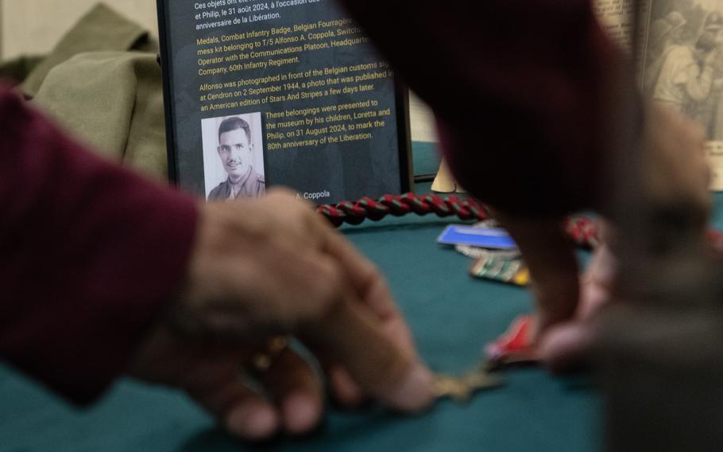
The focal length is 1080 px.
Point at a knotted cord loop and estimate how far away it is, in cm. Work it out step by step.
Pixel: (403, 208)
Endpoints: (318, 210), (484, 207)
Size in the image = sqrt((484 - 318)^2 + (210 - 207)^2) = 166 px
Physical size ≈ 11.3 cm
Depth = focal length * physical size / size in the image = 1080 * 11.3 / 166 = 73.5 cm
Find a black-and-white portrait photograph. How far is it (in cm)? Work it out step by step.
Pixel: (233, 157)
Endpoints: (233, 115), (233, 199)
Size in the image = 199 - 115 = 84 px
Physical size ≈ 6.1 cm
Depth = focal length * physical size / size in the image = 1080 * 6.1 / 84 = 78.4 cm
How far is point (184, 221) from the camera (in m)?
0.400
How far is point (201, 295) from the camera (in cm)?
40.0
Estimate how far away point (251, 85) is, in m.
0.799
